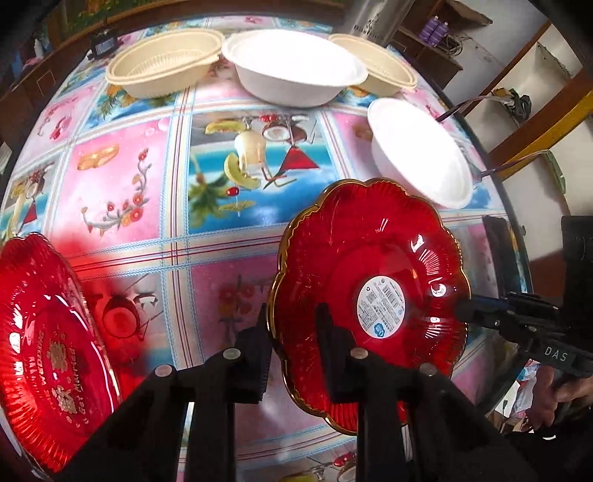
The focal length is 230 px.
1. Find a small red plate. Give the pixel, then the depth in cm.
(371, 293), 14.7 cm
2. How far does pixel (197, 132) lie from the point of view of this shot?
17.1 cm
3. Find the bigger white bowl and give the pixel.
(297, 71)
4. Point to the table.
(141, 208)
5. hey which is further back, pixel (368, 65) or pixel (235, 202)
Pixel (368, 65)
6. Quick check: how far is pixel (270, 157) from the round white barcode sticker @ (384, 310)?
14.8 cm
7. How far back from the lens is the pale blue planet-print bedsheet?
I can't tell, because I don't see any pale blue planet-print bedsheet.
